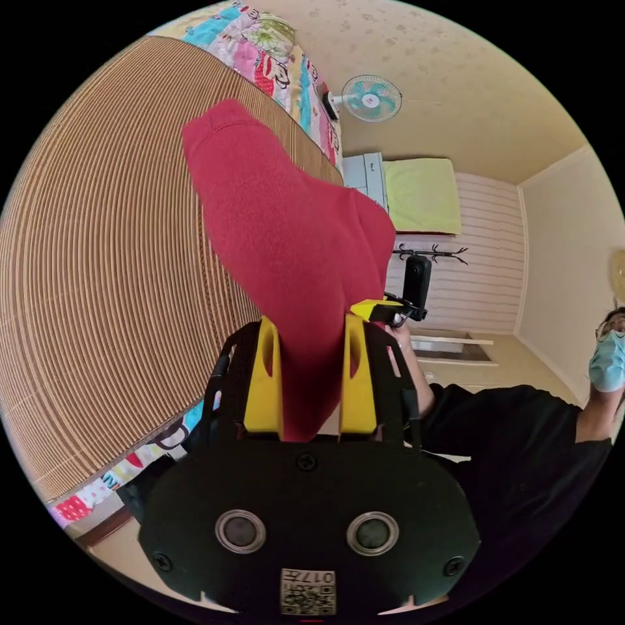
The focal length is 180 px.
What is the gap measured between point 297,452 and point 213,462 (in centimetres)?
2.8

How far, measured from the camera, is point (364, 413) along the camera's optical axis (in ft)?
0.220

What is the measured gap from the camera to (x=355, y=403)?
0.071 meters

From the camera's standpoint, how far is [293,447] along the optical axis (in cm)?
5.0

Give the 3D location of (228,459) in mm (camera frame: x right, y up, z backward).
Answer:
(-28, -44, -44)

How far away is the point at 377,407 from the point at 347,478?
3.4cm

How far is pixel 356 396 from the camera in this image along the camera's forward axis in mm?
73

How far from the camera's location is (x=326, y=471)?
43 millimetres

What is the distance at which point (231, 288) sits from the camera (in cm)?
32.3

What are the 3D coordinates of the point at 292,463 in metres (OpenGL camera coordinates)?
(-0.007, -0.043, -0.045)

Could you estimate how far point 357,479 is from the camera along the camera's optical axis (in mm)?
41

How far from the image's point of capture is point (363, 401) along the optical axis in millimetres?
72

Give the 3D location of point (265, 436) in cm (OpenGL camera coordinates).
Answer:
(-2.0, -4.5, -6.1)

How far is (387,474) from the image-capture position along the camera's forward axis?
0.042 meters

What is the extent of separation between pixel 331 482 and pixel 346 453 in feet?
0.035
